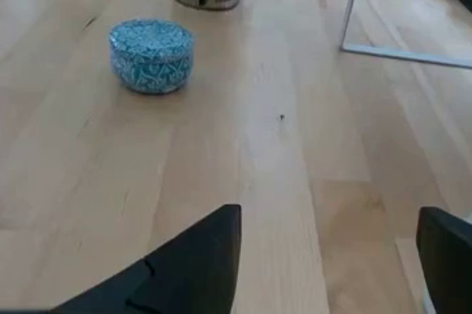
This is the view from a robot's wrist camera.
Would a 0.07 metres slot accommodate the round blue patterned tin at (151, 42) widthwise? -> yes
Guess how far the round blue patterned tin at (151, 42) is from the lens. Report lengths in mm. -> Depth: 317 millimetres.
